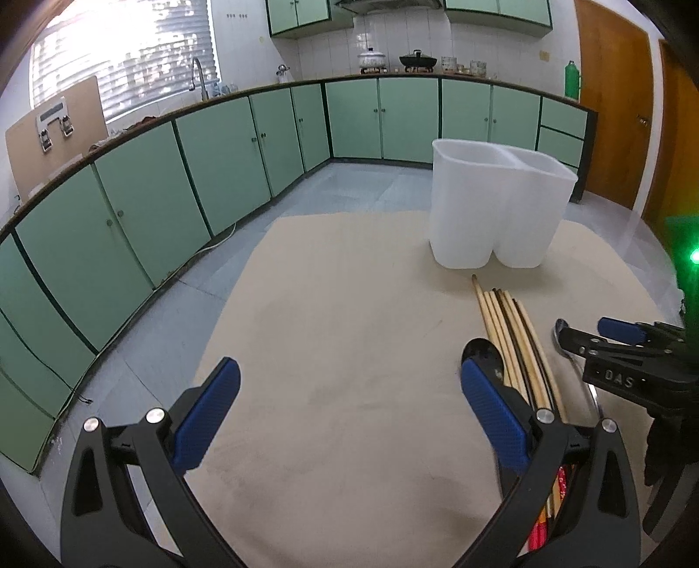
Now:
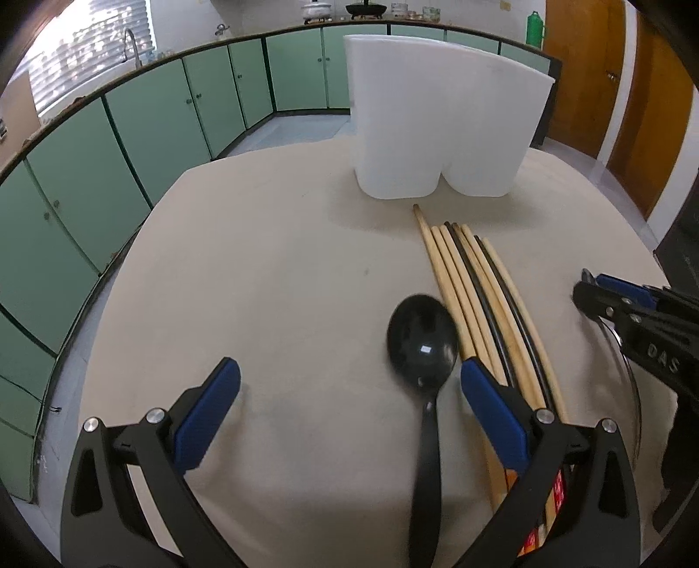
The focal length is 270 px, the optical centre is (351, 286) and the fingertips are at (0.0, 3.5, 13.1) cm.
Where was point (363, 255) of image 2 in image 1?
[438, 311]
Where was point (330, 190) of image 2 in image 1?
[409, 258]
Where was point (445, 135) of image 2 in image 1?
[498, 226]
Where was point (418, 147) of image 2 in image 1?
[480, 235]
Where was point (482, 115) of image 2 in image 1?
[524, 211]
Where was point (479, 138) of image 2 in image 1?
[521, 227]
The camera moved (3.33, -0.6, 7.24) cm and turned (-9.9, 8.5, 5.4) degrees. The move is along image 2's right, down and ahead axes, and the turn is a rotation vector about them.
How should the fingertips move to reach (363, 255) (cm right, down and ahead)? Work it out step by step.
Match in image 1: (438, 311)
Lens distortion: too large to triangulate
Depth ≈ 16.1 cm
Right of the camera = (x - centre x) × depth / focal length = (363 - 351) × 16.1 / 270 = 0.7 cm
Down from the camera = (y - centre y) × depth / focal length = (255 - 286) × 16.1 / 270 = -1.8 cm
Offset = (right, down, depth) - fingertips = (0.7, -1.8, 16.1) - (0.0, 3.5, 13.1) = (0.7, -5.3, 3.0) cm
Between the fingers? no
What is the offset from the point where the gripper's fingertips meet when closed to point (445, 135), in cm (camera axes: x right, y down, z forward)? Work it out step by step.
Match in image 1: (498, 226)
Lens distortion: too large to triangulate
Depth ≈ 14.7 cm
Right of the camera ≈ 6.1 cm
Down from the camera ≈ -9.8 cm
Offset = (right, down, depth) - fingertips = (6.1, -9.8, 14.7) - (0.0, 3.5, 13.1) = (6.1, -13.3, 1.6) cm
Between the fingers? no
